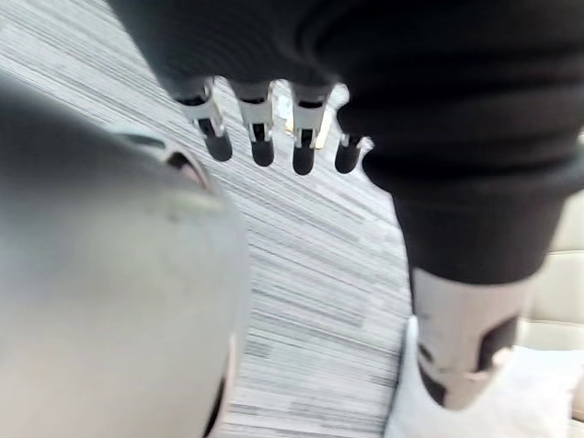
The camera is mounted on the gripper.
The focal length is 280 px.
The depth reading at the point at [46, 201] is 11.4 centimeters.
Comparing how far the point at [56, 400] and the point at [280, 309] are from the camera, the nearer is the point at [56, 400].
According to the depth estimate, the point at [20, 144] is 12.1 centimeters from the camera.
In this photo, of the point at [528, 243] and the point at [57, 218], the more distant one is the point at [57, 218].
